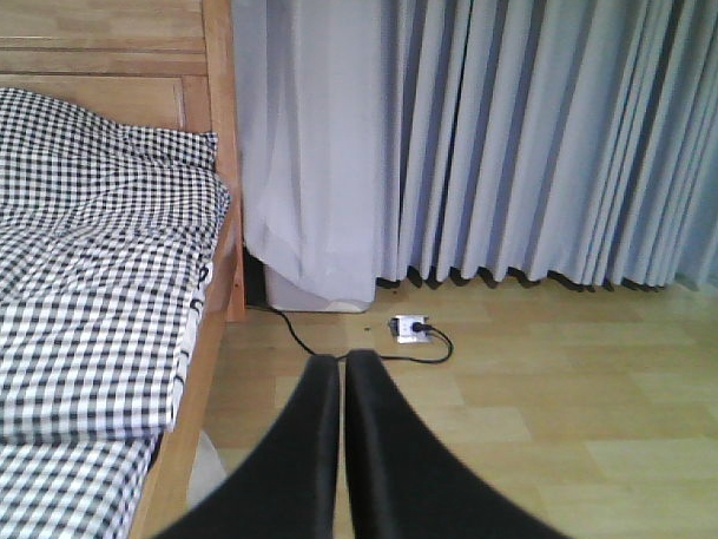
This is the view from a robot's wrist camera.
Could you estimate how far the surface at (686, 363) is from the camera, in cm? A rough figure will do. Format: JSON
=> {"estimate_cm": 175}
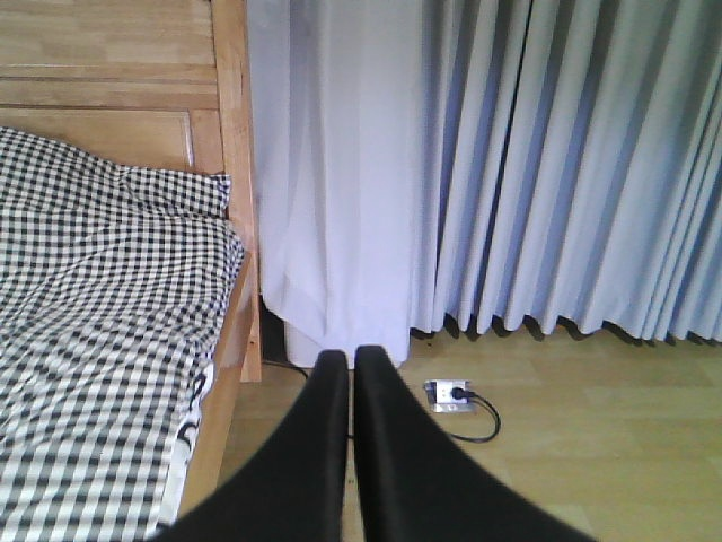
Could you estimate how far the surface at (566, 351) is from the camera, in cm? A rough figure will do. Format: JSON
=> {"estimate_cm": 172}
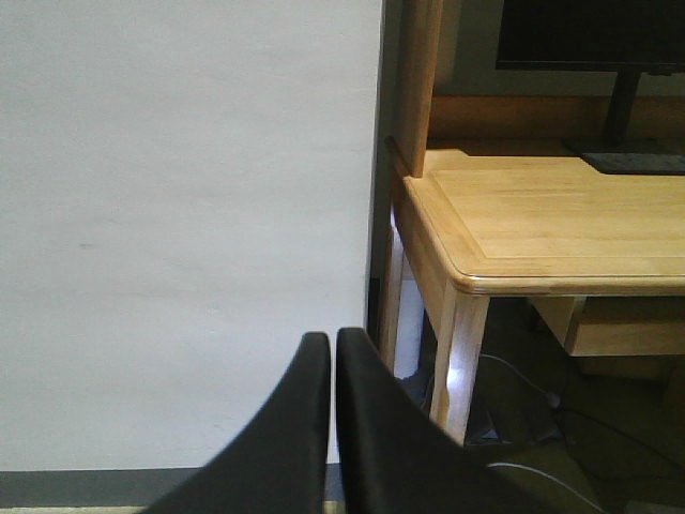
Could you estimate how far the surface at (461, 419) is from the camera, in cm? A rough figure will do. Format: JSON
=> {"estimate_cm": 67}
